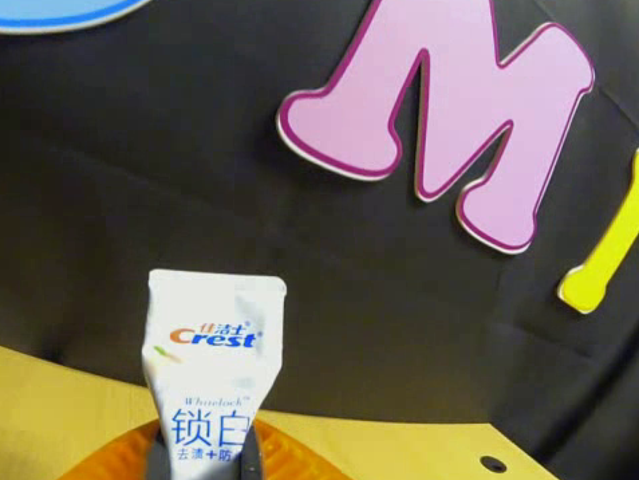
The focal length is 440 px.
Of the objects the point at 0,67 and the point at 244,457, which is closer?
the point at 244,457

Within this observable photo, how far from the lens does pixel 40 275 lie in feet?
0.965

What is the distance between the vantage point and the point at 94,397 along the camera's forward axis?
1.149ft

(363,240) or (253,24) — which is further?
(363,240)

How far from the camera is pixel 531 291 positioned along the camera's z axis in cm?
51.1

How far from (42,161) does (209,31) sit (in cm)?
15.9

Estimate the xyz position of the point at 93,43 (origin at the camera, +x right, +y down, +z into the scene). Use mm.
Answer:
(-141, -151, 227)

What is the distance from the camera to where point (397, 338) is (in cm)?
45.4

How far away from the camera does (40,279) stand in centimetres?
29.6

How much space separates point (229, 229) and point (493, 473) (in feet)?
1.867

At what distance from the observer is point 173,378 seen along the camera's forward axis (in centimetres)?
11.3

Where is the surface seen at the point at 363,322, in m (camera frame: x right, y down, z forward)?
(0.047, 0.093, 0.424)

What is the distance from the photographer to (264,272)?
1.171 feet

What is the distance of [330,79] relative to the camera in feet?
0.980

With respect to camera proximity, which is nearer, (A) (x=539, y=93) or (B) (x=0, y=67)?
(B) (x=0, y=67)

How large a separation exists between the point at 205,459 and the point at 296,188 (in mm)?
253

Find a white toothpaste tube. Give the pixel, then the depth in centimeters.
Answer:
(213,354), 12.0 centimeters

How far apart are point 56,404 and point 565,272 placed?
63.5 cm
